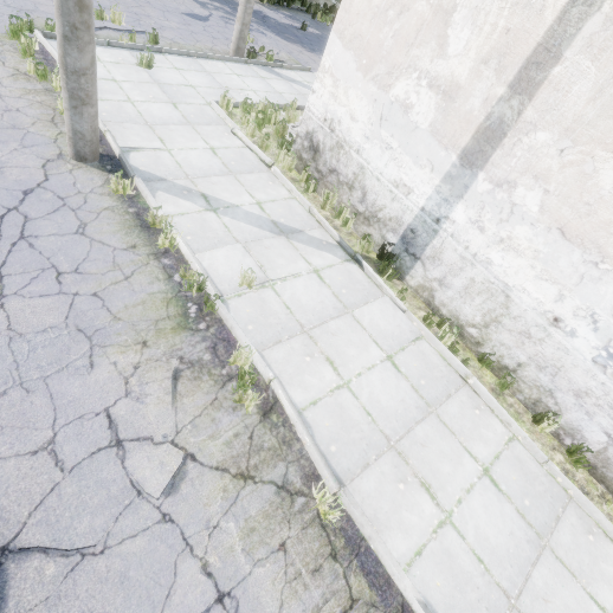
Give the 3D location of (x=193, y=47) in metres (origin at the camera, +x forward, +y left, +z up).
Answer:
(11.84, 3.71, 8.50)

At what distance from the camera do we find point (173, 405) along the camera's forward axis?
14.8 feet

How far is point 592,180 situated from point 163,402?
19.7ft

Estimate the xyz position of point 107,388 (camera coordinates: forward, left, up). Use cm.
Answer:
(437, 226, -91)

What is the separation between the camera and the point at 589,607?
4.71m

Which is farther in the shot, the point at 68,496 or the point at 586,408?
the point at 586,408

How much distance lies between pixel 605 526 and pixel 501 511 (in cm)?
165

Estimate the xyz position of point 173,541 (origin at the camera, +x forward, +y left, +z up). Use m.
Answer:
(3.73, 1.26, -2.19)

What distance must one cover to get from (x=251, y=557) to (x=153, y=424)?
168 centimetres

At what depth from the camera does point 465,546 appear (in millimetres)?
4659

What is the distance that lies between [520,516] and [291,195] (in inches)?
266

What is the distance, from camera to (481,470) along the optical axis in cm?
539

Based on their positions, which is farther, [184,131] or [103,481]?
[184,131]

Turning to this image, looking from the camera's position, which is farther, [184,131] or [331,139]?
[184,131]

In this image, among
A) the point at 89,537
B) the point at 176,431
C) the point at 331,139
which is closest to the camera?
the point at 89,537

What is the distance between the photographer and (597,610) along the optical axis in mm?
4724

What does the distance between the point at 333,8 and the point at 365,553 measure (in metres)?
29.2

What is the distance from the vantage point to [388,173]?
23.1 feet

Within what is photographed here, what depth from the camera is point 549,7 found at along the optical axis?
4.55 meters

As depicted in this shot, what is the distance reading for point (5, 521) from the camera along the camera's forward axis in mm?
3408

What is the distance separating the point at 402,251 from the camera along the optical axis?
7348 millimetres

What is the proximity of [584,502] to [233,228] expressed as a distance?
6.81m

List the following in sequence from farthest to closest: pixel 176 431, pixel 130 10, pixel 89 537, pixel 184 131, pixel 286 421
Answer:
pixel 130 10
pixel 184 131
pixel 286 421
pixel 176 431
pixel 89 537
